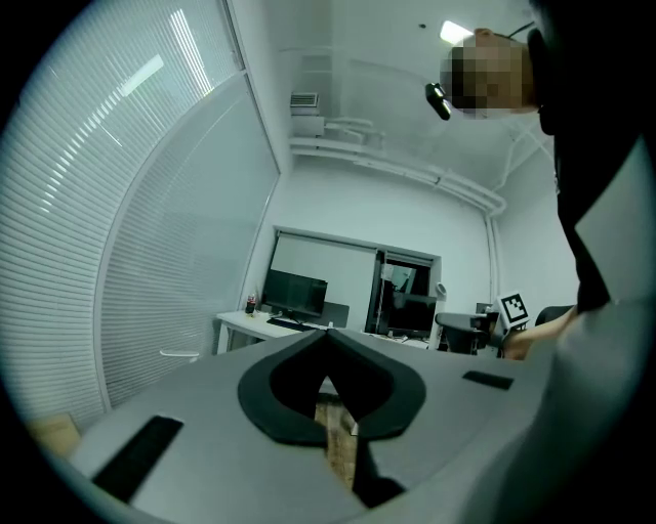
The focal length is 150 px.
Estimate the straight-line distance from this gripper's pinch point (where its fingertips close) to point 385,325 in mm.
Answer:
1528

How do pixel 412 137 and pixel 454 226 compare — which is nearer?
pixel 412 137

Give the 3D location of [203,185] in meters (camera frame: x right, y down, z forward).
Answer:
(-0.682, -0.413, 0.687)

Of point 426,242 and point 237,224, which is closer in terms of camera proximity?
point 237,224

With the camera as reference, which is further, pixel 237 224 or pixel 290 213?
pixel 290 213

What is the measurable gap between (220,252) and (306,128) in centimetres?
169.3

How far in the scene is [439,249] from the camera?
1.662m

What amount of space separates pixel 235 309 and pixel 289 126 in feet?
6.669

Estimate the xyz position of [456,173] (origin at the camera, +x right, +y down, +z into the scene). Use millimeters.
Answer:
(1695, -1102, 1467)

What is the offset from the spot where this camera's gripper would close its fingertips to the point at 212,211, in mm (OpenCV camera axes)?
(-708, -352, 708)

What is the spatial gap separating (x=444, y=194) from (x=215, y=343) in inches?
126.89

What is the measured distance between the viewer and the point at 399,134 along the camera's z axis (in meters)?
1.502

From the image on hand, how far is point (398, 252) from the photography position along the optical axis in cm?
177.6

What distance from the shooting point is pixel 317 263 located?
1755 millimetres

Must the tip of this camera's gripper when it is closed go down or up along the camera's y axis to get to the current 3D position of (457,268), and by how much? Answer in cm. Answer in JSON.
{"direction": "down", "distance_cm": 7.2}

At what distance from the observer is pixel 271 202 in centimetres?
154.4

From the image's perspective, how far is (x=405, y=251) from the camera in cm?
171.5

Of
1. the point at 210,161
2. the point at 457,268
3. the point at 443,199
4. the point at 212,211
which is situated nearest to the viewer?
the point at 210,161

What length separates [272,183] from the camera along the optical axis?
150.0 centimetres

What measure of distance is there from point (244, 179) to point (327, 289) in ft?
4.351

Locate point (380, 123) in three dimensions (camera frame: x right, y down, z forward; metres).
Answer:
(0.681, -1.654, 1.451)

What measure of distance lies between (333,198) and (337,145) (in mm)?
612

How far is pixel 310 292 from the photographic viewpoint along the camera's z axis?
55.05 inches

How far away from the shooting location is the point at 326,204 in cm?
177.6

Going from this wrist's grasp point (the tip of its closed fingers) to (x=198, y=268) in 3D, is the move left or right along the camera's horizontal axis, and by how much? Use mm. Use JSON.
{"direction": "left", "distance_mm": 784}

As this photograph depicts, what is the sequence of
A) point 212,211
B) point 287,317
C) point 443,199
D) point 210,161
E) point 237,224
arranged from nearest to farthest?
1. point 210,161
2. point 212,211
3. point 237,224
4. point 287,317
5. point 443,199

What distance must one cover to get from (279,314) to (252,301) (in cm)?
30.8
